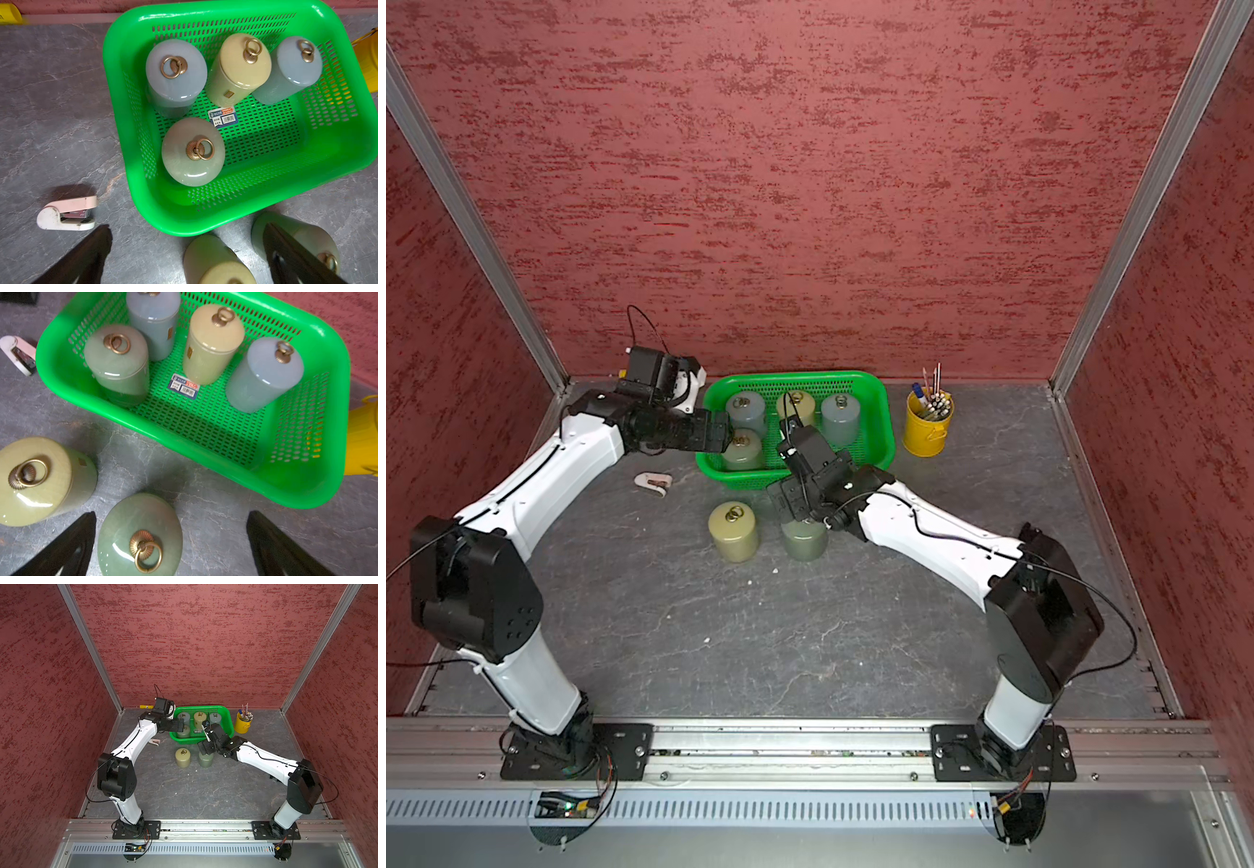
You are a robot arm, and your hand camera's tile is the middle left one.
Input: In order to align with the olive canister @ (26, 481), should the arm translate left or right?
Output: left
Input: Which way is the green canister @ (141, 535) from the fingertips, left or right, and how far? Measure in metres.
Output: left by 0.025 m
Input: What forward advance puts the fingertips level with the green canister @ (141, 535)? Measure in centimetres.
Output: 2.5 cm
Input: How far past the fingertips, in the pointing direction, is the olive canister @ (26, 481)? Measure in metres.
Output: 0.046 m
